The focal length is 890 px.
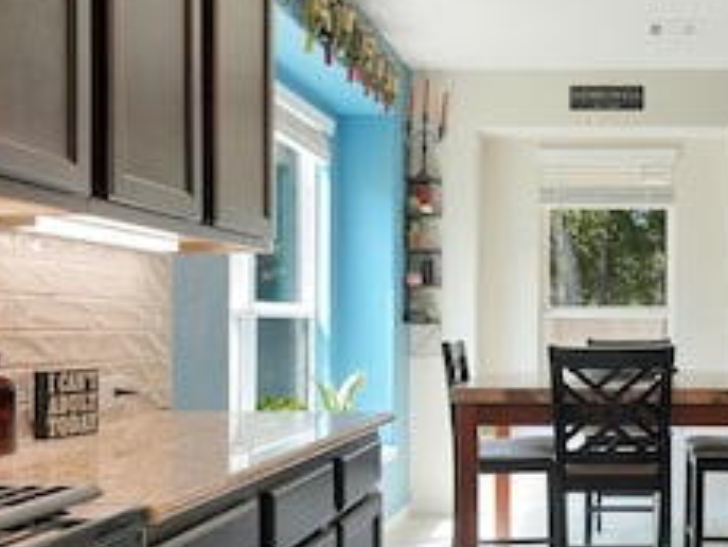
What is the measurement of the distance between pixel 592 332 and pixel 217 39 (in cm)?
395

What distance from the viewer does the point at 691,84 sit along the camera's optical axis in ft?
17.5

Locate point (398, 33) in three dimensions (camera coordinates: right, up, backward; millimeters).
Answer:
(248, 1281, -5140)

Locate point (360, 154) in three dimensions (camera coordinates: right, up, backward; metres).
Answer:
(0.04, 0.66, -5.42)

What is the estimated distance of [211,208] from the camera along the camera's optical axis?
2331 millimetres

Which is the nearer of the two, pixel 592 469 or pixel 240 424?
pixel 240 424

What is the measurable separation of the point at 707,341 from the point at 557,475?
2.72 metres

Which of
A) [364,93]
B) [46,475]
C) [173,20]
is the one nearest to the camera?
[46,475]

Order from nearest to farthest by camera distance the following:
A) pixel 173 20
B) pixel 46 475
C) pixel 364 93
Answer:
1. pixel 46 475
2. pixel 173 20
3. pixel 364 93

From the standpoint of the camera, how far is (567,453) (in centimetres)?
326

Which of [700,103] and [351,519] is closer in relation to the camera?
[351,519]

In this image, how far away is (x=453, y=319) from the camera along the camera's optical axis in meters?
5.54

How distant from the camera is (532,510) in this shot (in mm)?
5220

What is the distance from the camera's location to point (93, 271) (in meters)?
2.49

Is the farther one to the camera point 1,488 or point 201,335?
point 201,335

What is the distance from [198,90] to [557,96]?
145 inches

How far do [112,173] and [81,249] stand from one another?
22.6 inches

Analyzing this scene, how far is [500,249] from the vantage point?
5.90 meters

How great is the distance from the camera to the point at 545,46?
5.16 metres

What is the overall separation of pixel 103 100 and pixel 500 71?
13.4 ft

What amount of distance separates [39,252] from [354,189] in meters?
3.23

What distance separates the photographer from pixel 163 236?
2.38 metres

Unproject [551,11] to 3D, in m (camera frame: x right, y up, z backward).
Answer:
(0.97, 1.32, -4.59)
